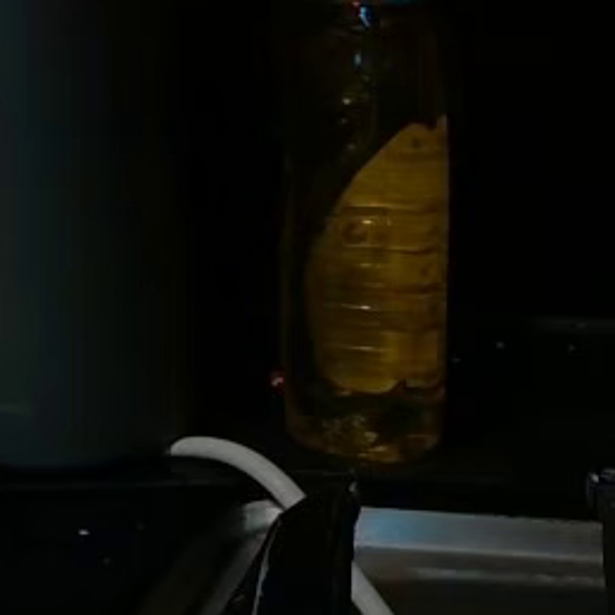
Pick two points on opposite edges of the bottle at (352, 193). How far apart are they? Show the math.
True size ≈ 7.9 cm
Edges: (286, 192), (450, 195)
Apparent size = √((450 - 286)² + (195 - 192)²) = 164 px
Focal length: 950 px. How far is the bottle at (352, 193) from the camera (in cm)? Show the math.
Depth = focal length × true size / apparent size = 950 × 7.9 / 164 = 45.8 cm
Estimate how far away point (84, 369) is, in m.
0.422
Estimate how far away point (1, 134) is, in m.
0.383
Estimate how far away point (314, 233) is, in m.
0.455
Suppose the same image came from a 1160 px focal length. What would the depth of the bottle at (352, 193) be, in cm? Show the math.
Depth = focal length × true size / apparent size = 1160 × 7.9 / 164 = 55.9 cm
